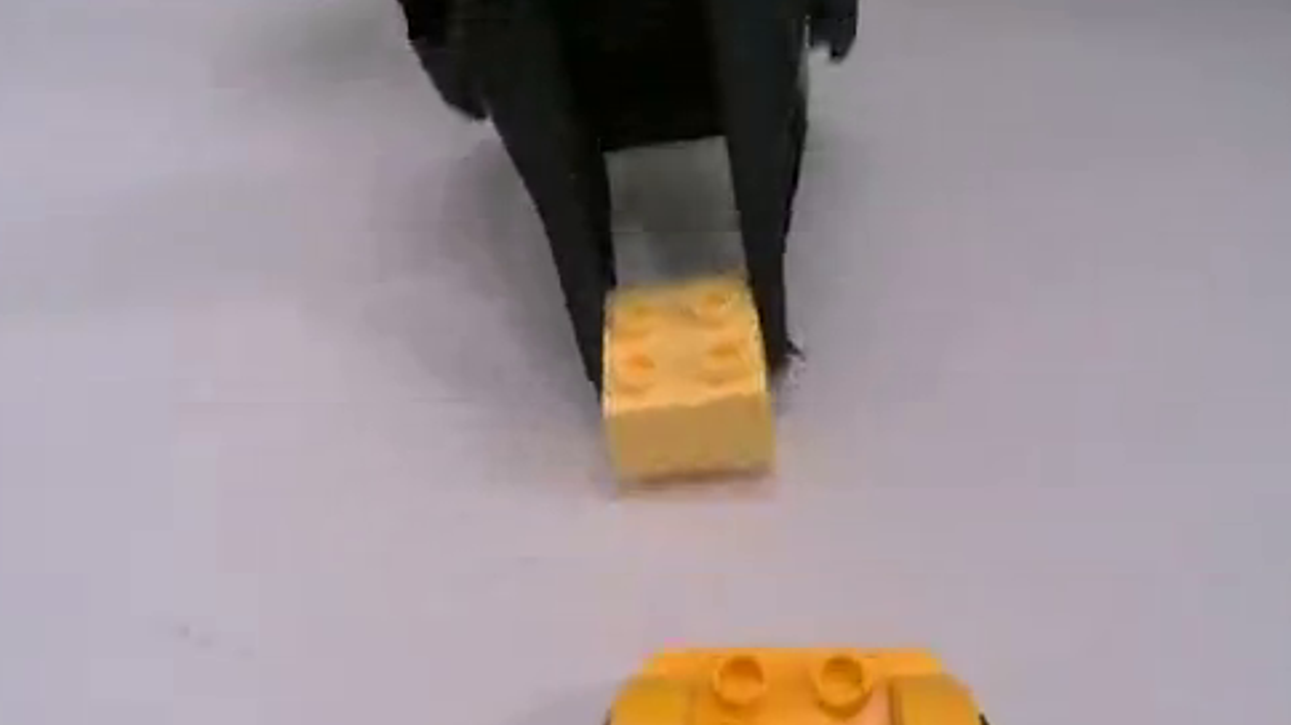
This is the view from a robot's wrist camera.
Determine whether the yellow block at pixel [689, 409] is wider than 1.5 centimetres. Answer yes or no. yes
